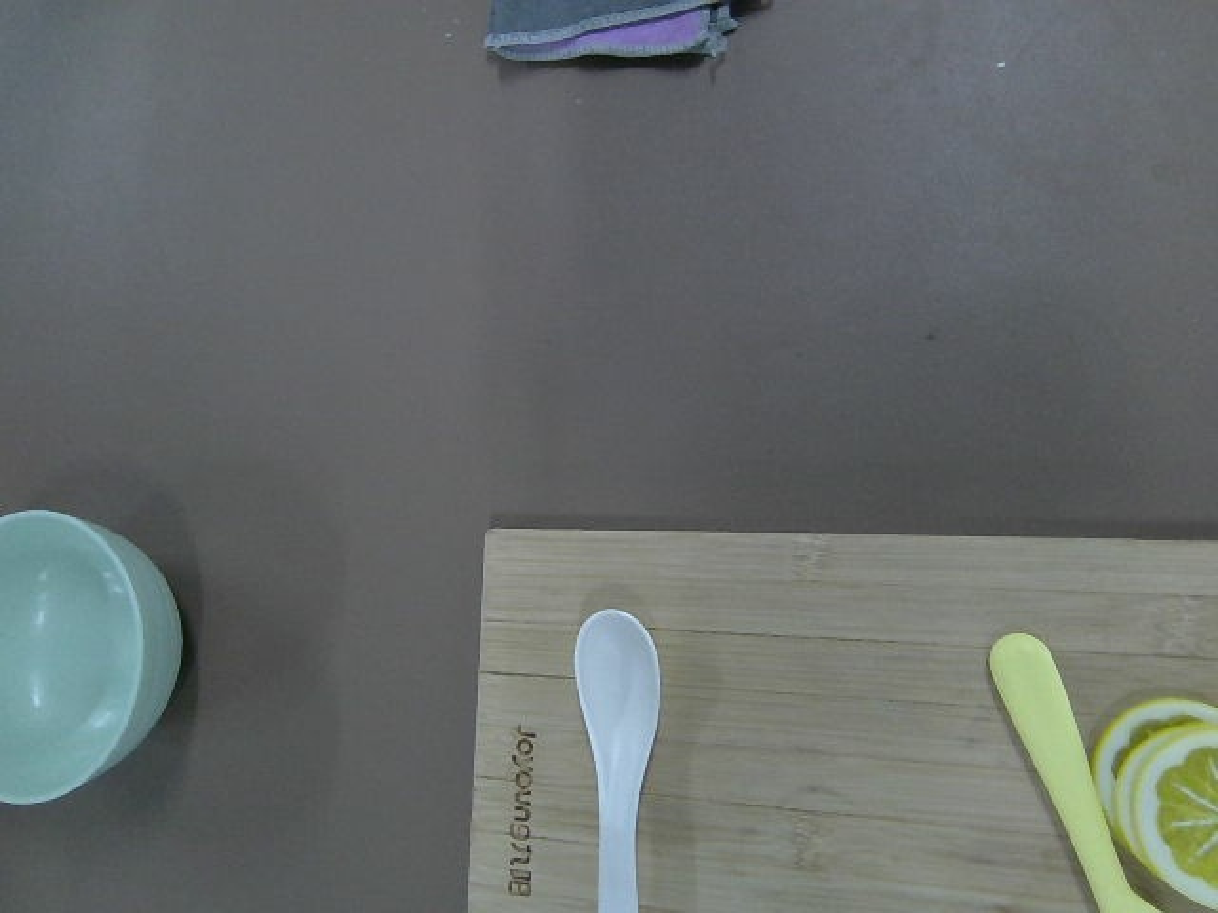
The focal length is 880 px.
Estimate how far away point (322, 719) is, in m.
0.425
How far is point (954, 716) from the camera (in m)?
0.337
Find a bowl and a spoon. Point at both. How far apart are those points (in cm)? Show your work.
Bowl: at (90, 628), depth ~ 45.8 cm
Spoon: at (615, 651), depth ~ 36.2 cm
Offset across the image ~ 27.3 cm
Depth offset = 45.8 - 36.2 = 9.6 cm
Straight-line distance = sqrt(offset across the image**2 + depth offset**2) = sqrt(27.3**2 + 9.6**2) = 28.9 cm
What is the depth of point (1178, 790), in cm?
30.0
